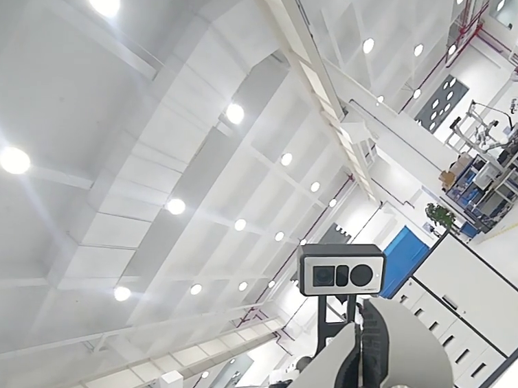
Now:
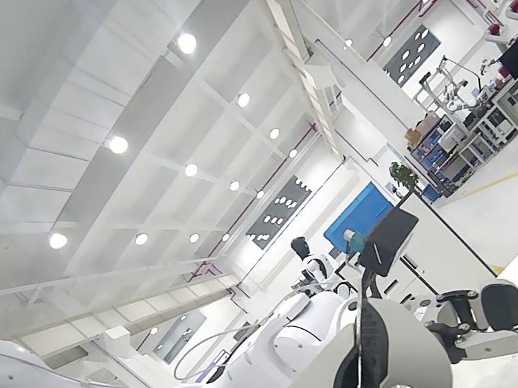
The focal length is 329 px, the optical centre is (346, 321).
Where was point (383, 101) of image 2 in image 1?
[416, 148]
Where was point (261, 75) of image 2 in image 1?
[301, 136]
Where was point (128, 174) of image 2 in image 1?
[185, 232]
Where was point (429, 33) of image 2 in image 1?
[456, 82]
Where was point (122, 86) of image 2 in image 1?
[180, 155]
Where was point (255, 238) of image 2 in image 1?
[299, 283]
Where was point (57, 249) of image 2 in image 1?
[121, 301]
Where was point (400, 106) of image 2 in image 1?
[432, 151]
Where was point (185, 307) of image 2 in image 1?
[234, 351]
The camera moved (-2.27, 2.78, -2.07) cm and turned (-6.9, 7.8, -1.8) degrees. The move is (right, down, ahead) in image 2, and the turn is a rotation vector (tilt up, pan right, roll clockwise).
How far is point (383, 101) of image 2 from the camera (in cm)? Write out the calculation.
Match in image 1: (416, 148)
Lens distortion: small
With the camera's turn undone = (416, 148) rotated by (6.9, -7.8, 1.8) degrees = (380, 100)
Shift in x = 380 - 383 = -3 px, too small to triangulate
Estimated depth: about 477.0 cm
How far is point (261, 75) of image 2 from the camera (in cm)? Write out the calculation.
Match in image 1: (301, 136)
Lens distortion: too large to triangulate
Estimated depth: about 445.5 cm
